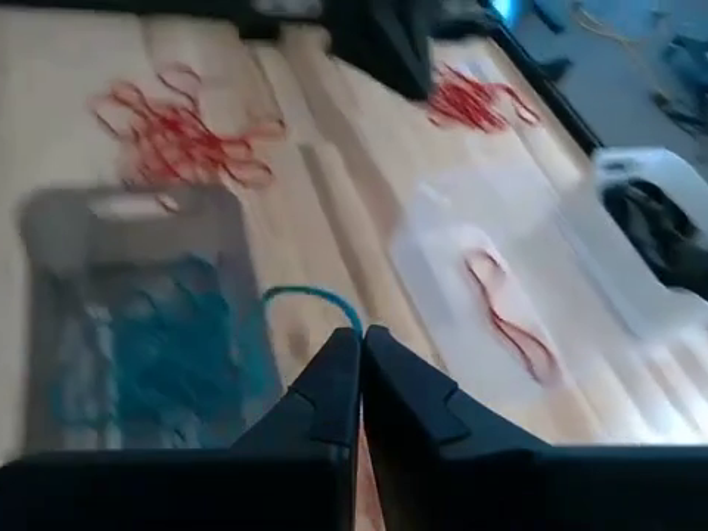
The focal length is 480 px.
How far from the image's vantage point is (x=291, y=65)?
577 millimetres

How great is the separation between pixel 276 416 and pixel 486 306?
0.418 m

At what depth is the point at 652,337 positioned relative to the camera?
493 millimetres

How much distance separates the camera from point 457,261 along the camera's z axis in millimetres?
480

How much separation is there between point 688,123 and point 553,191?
285.1 cm

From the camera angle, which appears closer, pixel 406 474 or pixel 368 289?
pixel 406 474

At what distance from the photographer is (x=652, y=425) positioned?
44.4cm

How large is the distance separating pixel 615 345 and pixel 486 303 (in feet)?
0.461

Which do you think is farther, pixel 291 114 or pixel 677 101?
pixel 677 101

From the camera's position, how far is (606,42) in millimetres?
3153

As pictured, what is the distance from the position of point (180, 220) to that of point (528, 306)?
0.332 metres

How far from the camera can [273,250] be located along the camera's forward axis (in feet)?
1.369

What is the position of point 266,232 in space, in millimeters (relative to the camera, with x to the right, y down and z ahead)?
(-79, -30, 426)

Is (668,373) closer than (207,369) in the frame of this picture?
No

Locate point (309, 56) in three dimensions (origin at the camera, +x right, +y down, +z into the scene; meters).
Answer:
(-0.058, -0.263, 0.599)

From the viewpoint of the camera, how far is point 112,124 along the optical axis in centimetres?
43.7

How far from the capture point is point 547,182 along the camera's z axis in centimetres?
60.4

